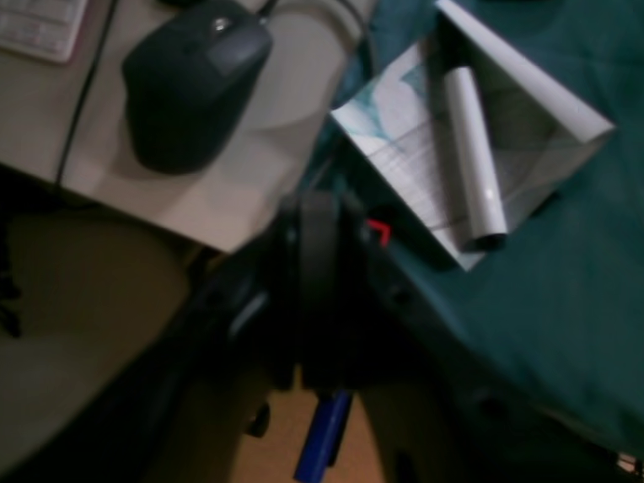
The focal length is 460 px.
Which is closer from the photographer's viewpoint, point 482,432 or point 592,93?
point 482,432

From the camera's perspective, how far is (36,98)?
35.6 centimetres

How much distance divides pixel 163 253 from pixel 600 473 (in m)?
0.643

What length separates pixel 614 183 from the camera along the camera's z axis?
0.793 feet

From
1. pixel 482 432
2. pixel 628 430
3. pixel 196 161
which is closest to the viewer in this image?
pixel 482 432

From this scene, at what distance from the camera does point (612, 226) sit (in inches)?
9.35

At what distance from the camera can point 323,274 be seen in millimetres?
100

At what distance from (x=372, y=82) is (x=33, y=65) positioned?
10.80 inches

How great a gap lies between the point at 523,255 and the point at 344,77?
0.495ft

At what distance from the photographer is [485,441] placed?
5.6 centimetres

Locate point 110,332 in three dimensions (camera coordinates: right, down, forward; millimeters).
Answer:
(-300, 129, 638)

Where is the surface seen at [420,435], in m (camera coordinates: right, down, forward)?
(0.015, 0.031, 0.071)

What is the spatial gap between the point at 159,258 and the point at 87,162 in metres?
0.327

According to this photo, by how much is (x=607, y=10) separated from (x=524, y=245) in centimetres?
14.0

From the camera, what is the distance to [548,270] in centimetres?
24.0

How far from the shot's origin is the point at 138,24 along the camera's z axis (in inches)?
13.54

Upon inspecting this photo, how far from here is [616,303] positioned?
0.229 metres

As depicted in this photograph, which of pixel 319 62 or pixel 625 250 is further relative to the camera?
pixel 319 62

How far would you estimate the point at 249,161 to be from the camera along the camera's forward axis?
298 millimetres

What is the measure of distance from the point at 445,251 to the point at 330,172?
3.26 inches

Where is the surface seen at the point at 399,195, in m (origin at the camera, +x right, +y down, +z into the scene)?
(0.043, -0.025, 0.254)

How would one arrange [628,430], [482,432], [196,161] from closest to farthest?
[482,432], [628,430], [196,161]

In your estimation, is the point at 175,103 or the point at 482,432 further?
the point at 175,103
